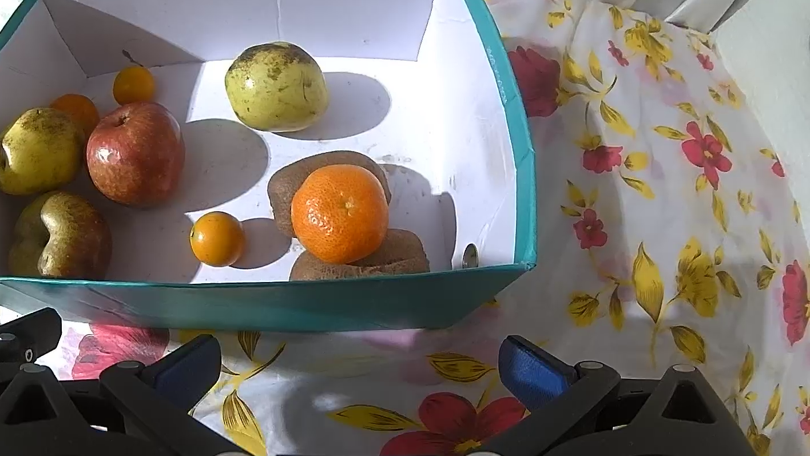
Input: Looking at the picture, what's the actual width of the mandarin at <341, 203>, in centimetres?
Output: Side to side, the width of the mandarin at <341, 203> is about 4.4 cm.
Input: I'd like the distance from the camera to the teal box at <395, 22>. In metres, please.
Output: Relative to the camera, the teal box at <395, 22> sits at a depth of 0.269 m.
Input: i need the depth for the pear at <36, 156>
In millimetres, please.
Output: From where the picture was taken, the pear at <36, 156> is about 182 mm away.
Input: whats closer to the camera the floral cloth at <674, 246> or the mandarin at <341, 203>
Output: Between the floral cloth at <674, 246> and the mandarin at <341, 203>, the one that comes first in depth is the mandarin.
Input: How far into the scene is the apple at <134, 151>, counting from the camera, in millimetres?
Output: Along the camera's viewing axis, the apple at <134, 151> is 203 mm out.
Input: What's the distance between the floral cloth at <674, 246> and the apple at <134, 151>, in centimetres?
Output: Going straight from the floral cloth at <674, 246> to the apple at <134, 151> covers 37.1 cm.
